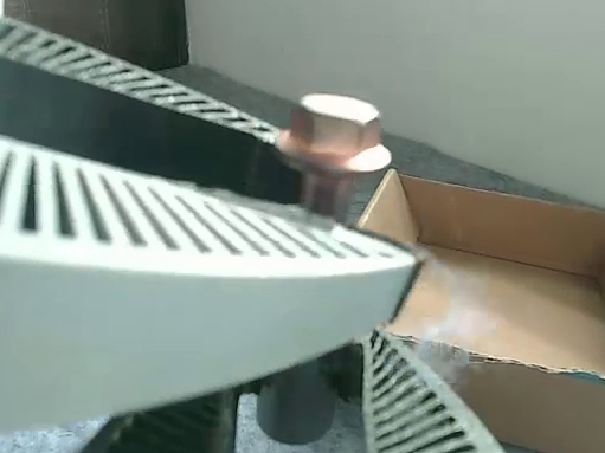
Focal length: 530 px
**Is the spot at pixel (393,28) in front of the spot at pixel (225,134), as seen from the camera?**
Nope

**At what distance from the camera does the spot at pixel (181,58) appear? Give it in inches.**
About 29.6 inches

**What's the z-distance of the spot at pixel (205,73) from the camera? Give it in inches.**
About 27.8 inches

**Please determine how far apart the spot at pixel (181,58) and the spot at pixel (205,73) are. Give it in inches.**
About 2.7 inches

**From this vantage point, how far off is the spot at pixel (340,413)? Give it in inches.**
About 9.9 inches

**Does the spot at pixel (405,442) lie farther from the camera than the spot at pixel (571,350)?**
Nope

**Compute the norm of the vector from the spot at pixel (225,134) to the spot at pixel (340,413). Give it in inches.**
About 7.3 inches

